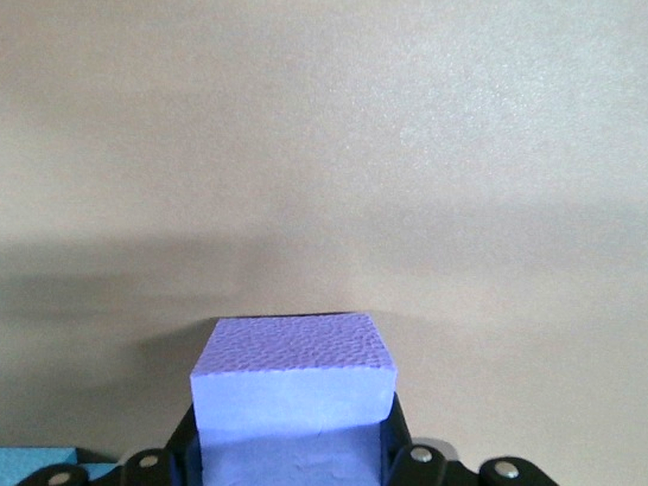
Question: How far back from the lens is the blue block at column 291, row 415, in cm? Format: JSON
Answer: {"answer_cm": 12.5}

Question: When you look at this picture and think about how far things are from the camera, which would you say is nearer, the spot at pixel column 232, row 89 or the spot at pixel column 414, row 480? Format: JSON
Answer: {"answer": "spot at pixel column 414, row 480"}

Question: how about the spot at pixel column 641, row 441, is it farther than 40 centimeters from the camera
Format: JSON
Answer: {"answer": false}

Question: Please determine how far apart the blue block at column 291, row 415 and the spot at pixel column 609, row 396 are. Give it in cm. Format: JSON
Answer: {"answer_cm": 17.4}

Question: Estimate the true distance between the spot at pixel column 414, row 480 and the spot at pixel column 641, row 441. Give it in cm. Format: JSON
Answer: {"answer_cm": 18.5}

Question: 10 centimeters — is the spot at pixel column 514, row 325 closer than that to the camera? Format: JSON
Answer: {"answer": false}

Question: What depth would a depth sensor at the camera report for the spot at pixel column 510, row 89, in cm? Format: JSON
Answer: {"answer_cm": 19.2}

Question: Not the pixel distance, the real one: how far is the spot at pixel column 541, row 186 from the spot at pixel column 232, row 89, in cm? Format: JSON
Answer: {"answer_cm": 13.8}

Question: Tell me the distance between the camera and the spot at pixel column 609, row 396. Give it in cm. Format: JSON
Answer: {"answer_cm": 21.7}

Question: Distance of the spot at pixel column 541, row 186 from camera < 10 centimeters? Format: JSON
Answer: {"answer": false}

